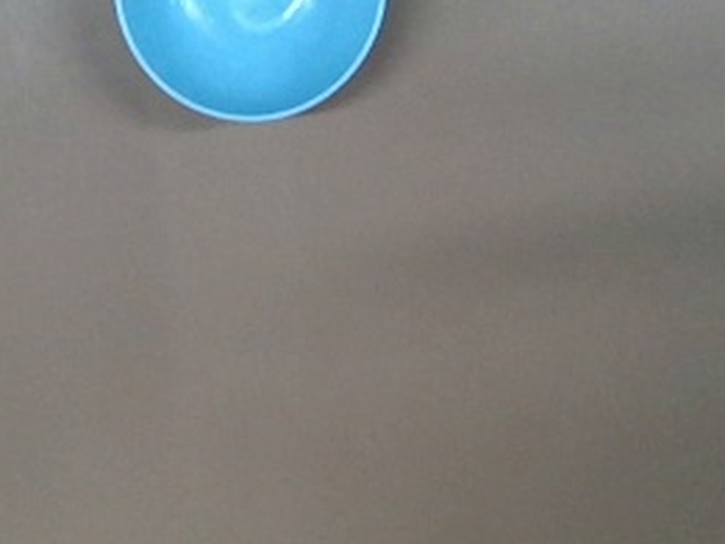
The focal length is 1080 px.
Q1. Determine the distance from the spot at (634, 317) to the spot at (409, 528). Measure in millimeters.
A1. 183 mm

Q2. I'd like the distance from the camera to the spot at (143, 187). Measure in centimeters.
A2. 59.8 cm

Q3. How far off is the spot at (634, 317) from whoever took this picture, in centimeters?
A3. 64.4 cm

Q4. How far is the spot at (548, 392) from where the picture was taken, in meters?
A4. 0.652 m

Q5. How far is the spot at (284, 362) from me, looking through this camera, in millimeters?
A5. 632 mm

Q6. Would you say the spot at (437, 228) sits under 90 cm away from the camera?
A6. Yes

